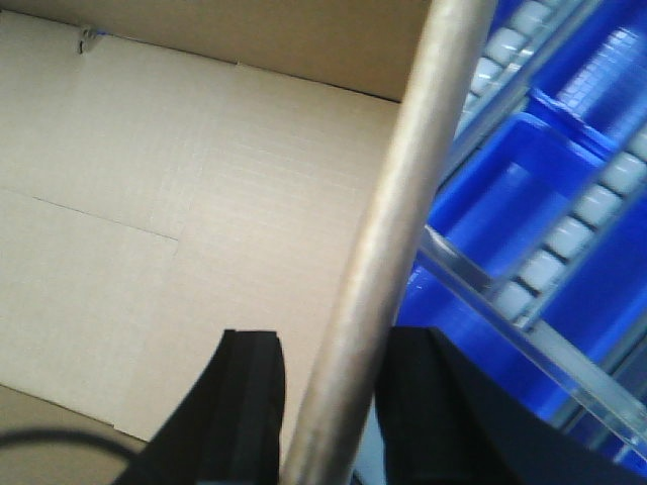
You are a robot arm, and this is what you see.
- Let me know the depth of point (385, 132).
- The depth of point (385, 132) is 32.1 cm.
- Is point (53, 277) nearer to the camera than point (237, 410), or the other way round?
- From the camera's viewpoint, the closer of point (237, 410) and point (53, 277) is point (237, 410).
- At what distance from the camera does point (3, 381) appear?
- The range from the camera to point (3, 381) is 33.6 cm.
